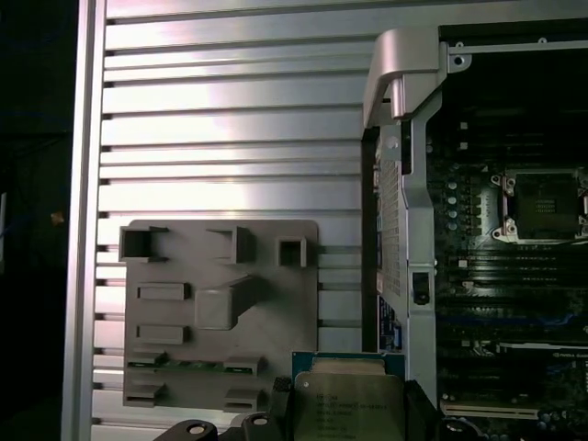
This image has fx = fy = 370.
Question: Tell me the distance between the camera and the spot at pixel x=132, y=113. [inches]
Answer: about 17.0 inches

Question: Tell me the distance between the camera and the spot at pixel x=39, y=248. [inches]
Answer: about 51.5 inches

Question: Tell me the distance between the camera and the spot at pixel x=322, y=110. [inches]
Answer: about 15.8 inches

Question: Tell me the distance between the camera and the spot at pixel x=82, y=301. [inches]
Answer: about 16.7 inches

Question: Tell me the distance between the camera and the spot at pixel x=373, y=224. [inches]
Answer: about 14.6 inches

Question: Tell me the distance between the camera and the spot at pixel x=289, y=348. [inches]
Answer: about 15.3 inches

Question: Report the depth value at the spot at pixel x=249, y=186. [inches]
Answer: about 16.2 inches

